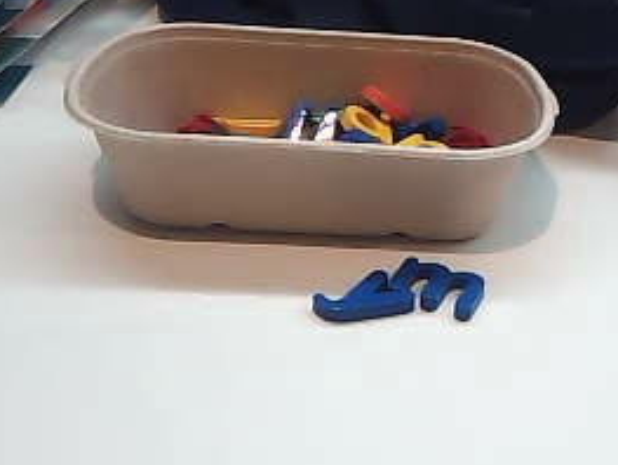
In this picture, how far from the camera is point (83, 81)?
43.0 centimetres
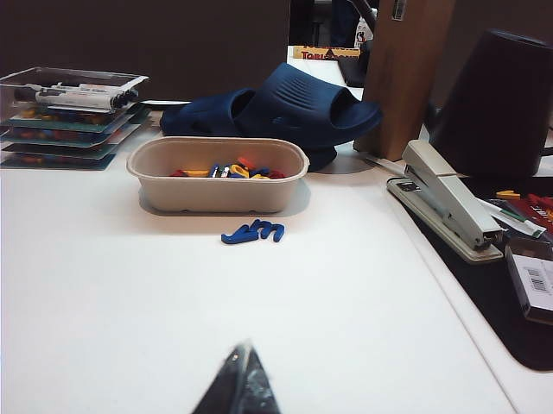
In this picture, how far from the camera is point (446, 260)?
36.9 centimetres
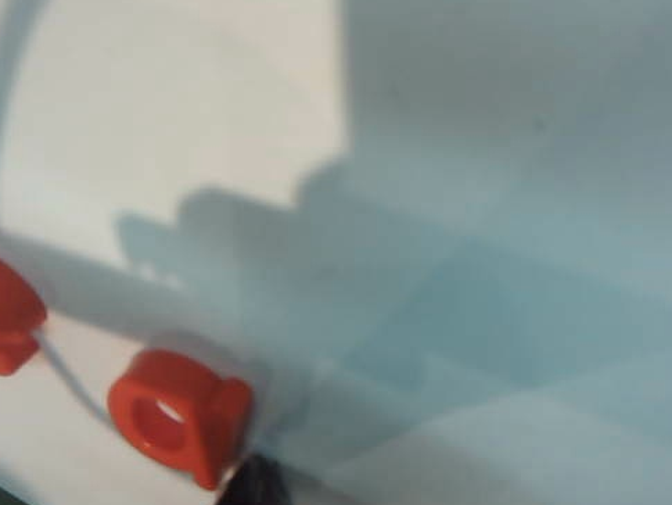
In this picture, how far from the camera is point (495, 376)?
7.3 centimetres
